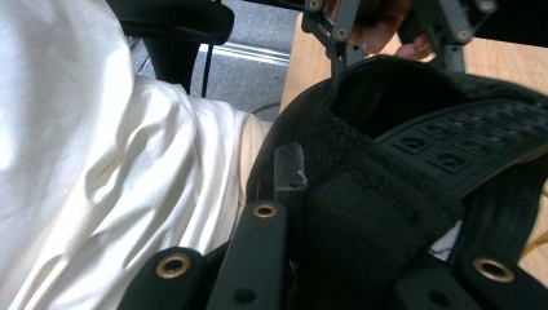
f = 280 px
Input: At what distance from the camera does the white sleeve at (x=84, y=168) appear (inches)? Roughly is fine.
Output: 9 in
